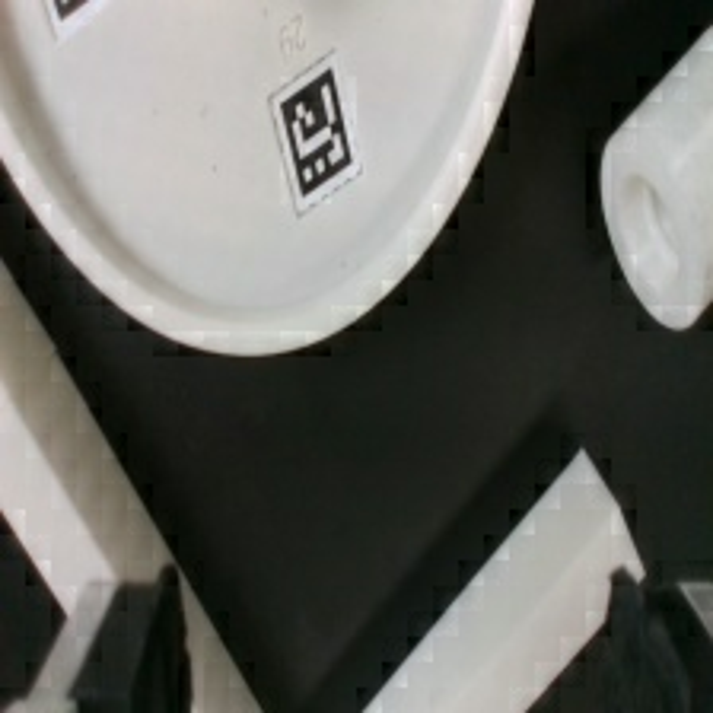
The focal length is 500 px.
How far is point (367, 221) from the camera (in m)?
0.184
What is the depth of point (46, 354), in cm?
18.8
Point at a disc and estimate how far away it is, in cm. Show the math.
Location: (224, 160)
Edges: (14, 178), (469, 178)
Size in the image = 469 - 14 = 455 px
Actual size ≈ 15.4 cm
Depth = focal length × actual size / size in the image = 500 × 15.4 / 455 = 16.9 cm
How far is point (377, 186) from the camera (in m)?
0.184
